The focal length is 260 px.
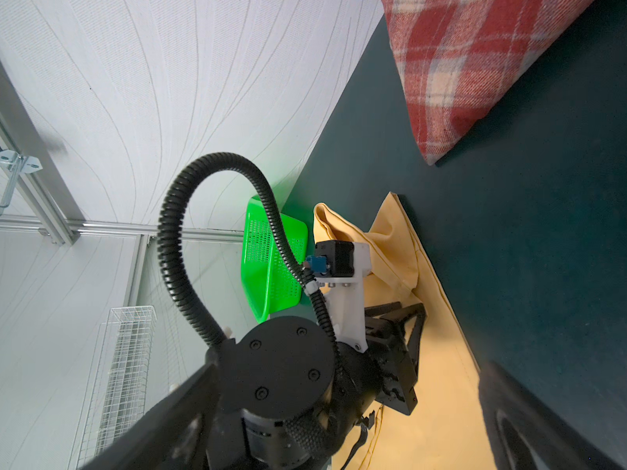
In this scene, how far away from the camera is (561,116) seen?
18.6 centimetres

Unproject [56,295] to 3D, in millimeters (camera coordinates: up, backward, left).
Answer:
(-148, -797, 671)

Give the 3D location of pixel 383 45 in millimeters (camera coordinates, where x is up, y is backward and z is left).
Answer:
(301, -429, -121)

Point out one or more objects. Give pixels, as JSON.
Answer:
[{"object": "green plastic mesh basket", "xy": [274, 259]}]

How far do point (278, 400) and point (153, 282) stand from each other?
0.90 m

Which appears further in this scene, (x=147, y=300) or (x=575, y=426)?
(x=147, y=300)

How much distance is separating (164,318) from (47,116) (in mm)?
549

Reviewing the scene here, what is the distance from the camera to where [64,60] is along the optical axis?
47.3cm

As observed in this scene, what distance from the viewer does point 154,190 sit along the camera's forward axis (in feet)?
2.56

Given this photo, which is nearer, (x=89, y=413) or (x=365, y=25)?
(x=365, y=25)

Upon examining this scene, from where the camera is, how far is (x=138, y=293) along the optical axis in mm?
875

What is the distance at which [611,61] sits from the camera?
0.525 ft

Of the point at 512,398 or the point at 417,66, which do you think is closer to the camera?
the point at 512,398

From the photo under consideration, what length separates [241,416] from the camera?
0.15 metres

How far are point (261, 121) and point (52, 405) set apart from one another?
0.79m

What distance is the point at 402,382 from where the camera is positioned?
0.22 meters

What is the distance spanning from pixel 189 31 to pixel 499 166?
500 millimetres

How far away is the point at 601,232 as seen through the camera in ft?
0.53
